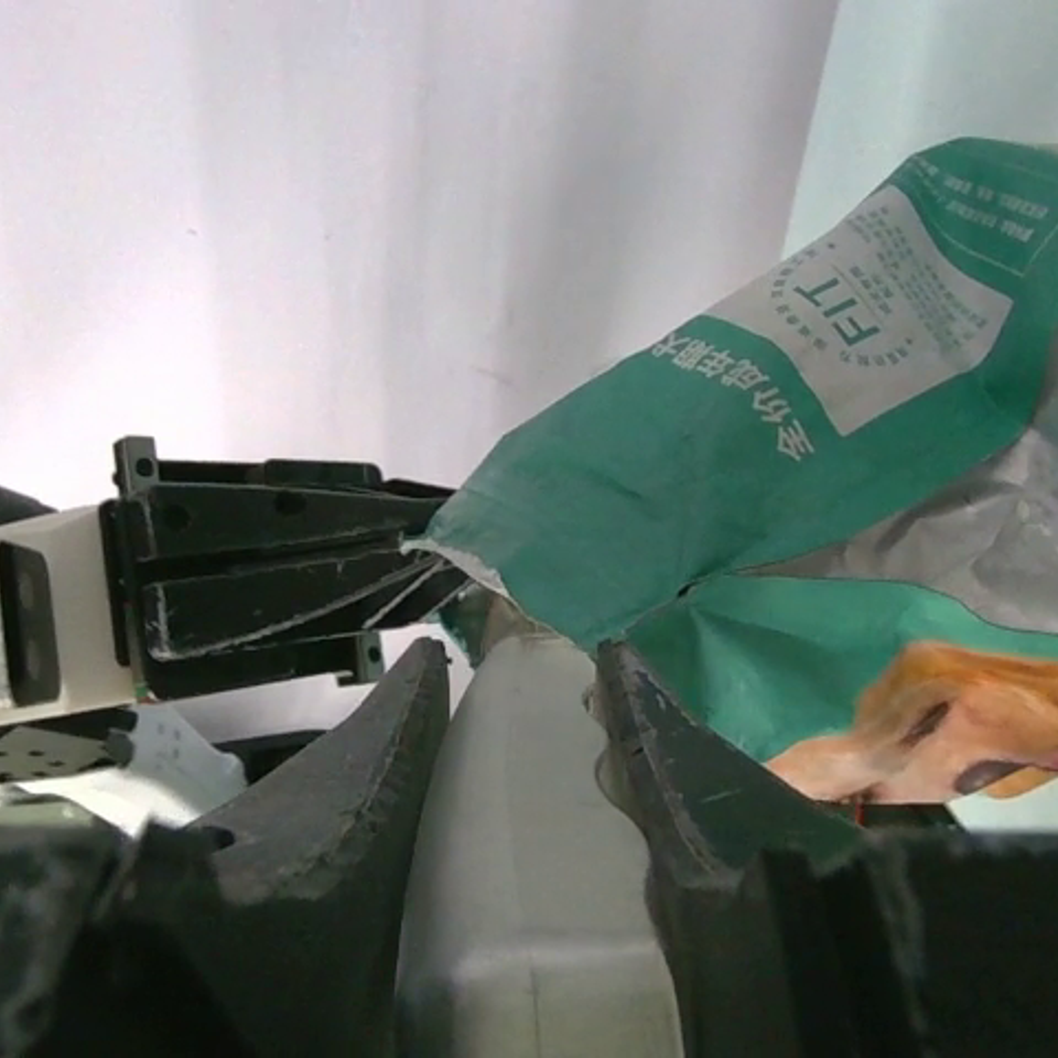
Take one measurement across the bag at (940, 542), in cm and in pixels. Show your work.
Actual size ≈ 17.6 cm
Edges: (925, 152), (950, 795)
Size in pixels = sqrt((950 - 925)^2 + (795 - 152)^2) = 643 px
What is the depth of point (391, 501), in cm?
29.4
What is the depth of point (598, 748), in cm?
11.1
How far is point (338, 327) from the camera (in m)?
0.756
